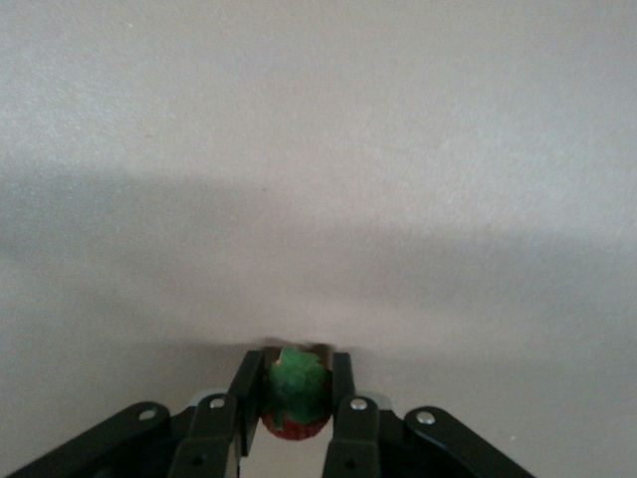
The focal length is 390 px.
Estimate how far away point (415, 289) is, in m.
0.163
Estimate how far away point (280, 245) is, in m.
0.156
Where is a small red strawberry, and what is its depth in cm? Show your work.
Position in the image: (296, 409)
Endpoints: (296, 347), (296, 440)
Apparent span = 440 − 347 = 93 px
True span ≈ 3.3 cm
Depth = focal length × true span / apparent span = 390 × 3.3 / 93 = 13.8 cm
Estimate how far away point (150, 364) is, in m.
0.158
